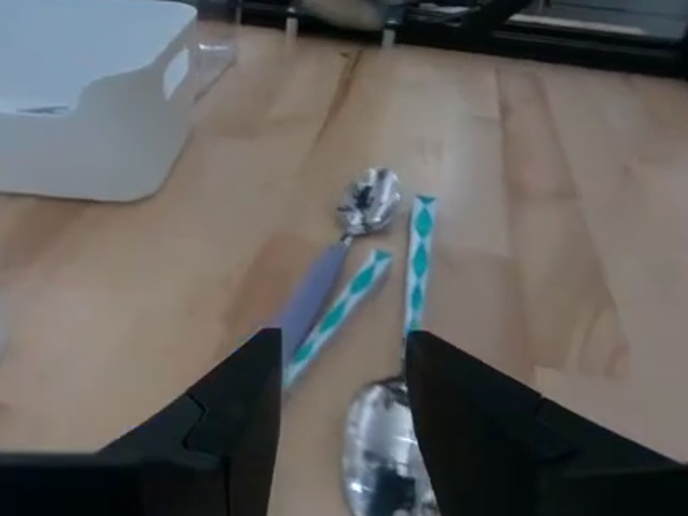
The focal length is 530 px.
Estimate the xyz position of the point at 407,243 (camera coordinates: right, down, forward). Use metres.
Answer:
(0.035, -0.008, 0.300)

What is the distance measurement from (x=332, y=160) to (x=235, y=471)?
318 millimetres

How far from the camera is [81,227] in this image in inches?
11.20

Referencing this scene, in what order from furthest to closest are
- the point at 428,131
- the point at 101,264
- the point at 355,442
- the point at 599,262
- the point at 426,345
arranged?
the point at 428,131 → the point at 599,262 → the point at 101,264 → the point at 355,442 → the point at 426,345

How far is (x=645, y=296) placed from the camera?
11.16 inches

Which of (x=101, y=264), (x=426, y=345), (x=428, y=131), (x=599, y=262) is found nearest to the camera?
(x=426, y=345)

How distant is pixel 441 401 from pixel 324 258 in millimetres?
195

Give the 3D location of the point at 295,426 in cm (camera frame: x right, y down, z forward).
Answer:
(-1.9, 6.5, 20.1)

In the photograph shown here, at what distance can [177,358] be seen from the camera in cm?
22.1

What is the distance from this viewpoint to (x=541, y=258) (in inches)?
11.87

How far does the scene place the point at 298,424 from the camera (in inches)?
7.96

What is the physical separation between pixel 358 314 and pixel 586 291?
4.83 inches

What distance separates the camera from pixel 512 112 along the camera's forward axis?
0.455m

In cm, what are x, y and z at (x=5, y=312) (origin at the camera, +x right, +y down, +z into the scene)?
(-15.7, 2.5, 23.0)

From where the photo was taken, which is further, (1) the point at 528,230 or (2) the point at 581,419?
(1) the point at 528,230

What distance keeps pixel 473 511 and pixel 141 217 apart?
266 mm

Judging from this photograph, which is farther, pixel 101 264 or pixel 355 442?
pixel 101 264

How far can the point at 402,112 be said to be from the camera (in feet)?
1.439

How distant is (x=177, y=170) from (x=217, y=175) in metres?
0.028

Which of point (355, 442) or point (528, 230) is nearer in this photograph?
point (355, 442)

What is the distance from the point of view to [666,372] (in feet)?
0.797

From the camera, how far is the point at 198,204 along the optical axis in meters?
0.312

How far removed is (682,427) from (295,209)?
0.216 meters
